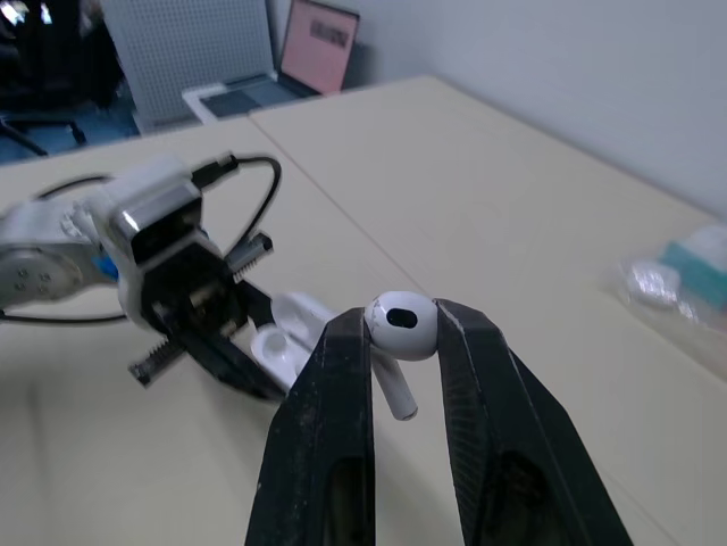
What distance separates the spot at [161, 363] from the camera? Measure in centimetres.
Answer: 24 cm.
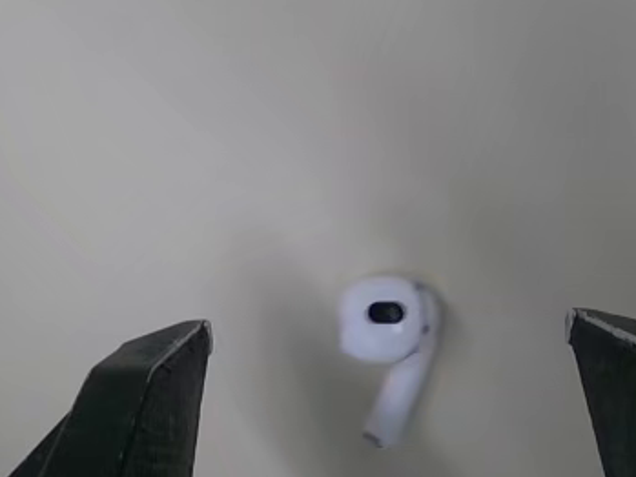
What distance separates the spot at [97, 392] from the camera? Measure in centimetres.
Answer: 7 cm.
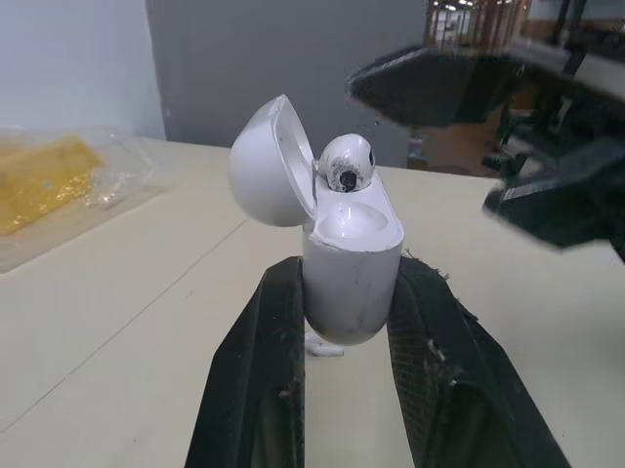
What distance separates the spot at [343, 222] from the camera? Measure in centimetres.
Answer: 8 cm.
